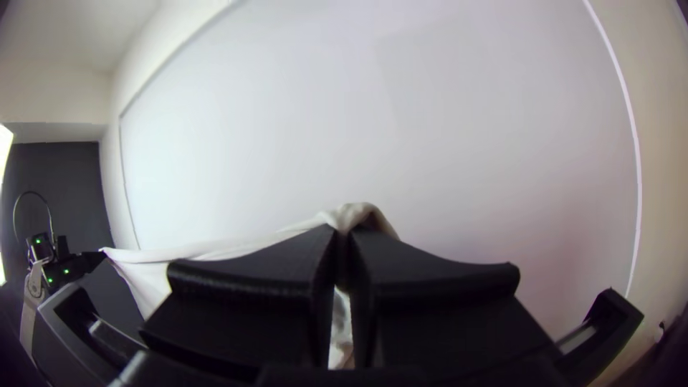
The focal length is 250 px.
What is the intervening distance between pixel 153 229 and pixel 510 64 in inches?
46.34

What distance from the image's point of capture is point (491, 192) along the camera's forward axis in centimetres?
38.1

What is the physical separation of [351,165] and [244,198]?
27.1cm

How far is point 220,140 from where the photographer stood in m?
0.55

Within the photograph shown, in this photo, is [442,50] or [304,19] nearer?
[442,50]

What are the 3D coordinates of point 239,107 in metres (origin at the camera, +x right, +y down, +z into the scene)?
(-0.240, -0.132, 0.530)

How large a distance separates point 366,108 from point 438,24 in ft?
0.73

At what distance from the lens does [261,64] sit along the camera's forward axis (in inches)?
19.92

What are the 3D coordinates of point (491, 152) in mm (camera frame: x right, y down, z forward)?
(263, -20, 377)

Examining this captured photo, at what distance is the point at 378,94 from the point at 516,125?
0.26 metres

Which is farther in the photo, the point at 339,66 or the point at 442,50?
the point at 339,66

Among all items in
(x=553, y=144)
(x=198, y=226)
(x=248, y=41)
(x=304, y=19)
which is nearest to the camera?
(x=553, y=144)

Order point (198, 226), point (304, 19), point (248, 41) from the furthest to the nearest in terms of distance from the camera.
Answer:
point (198, 226) → point (248, 41) → point (304, 19)

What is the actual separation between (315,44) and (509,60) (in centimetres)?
38.8

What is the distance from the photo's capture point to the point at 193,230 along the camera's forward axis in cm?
61.3

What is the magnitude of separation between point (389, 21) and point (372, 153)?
264 mm

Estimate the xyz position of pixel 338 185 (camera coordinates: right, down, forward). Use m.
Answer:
(-0.008, 0.041, 0.467)

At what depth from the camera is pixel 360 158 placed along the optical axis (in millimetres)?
451

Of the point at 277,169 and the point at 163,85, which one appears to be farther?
the point at 163,85

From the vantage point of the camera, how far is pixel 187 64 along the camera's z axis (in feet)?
1.97

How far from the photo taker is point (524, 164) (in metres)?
0.36

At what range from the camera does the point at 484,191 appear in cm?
38.6

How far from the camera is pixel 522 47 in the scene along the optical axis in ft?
1.11
